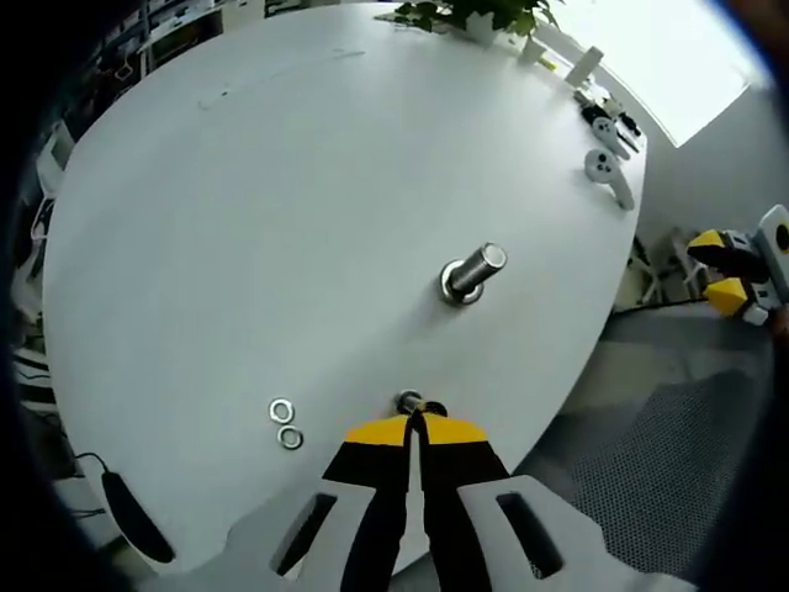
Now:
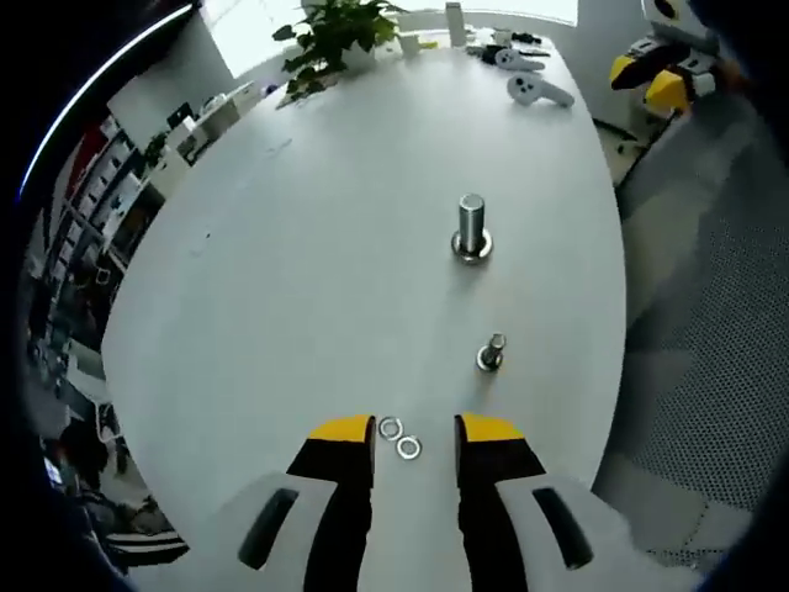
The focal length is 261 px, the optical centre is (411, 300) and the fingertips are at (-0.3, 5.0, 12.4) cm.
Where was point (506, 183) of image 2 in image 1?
[526, 243]
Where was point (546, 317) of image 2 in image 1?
[481, 393]
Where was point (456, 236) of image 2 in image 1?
[450, 265]
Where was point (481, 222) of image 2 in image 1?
[486, 276]
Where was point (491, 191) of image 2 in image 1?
[509, 240]
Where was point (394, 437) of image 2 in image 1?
[282, 420]
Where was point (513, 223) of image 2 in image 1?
[508, 287]
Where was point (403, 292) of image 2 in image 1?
[366, 286]
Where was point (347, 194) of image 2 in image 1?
[376, 144]
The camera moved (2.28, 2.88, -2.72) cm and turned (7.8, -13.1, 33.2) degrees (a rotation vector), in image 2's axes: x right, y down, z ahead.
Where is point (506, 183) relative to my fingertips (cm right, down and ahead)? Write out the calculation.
In image 1: (526, 243)
Lens distortion: too large to triangulate
Depth by eye: about 26.3 cm
Right of the camera: about 10.8 cm
Down from the camera: about -13.4 cm
Offset = (right, down, depth) - fingertips = (10.8, -13.4, 26.3) - (-0.3, 5.0, 12.4) = (11.1, -18.4, 13.9) cm
Between the fingers? no
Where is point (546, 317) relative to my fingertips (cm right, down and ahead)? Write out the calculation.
In image 1: (481, 393)
Lens distortion: too large to triangulate
Depth by eye: about 19.7 cm
Right of the camera: about 11.3 cm
Down from the camera: about 1.4 cm
Offset = (right, down, depth) - fingertips = (11.3, 1.4, 19.7) - (-0.3, 5.0, 12.4) = (11.6, -3.6, 7.3) cm
Between the fingers? no
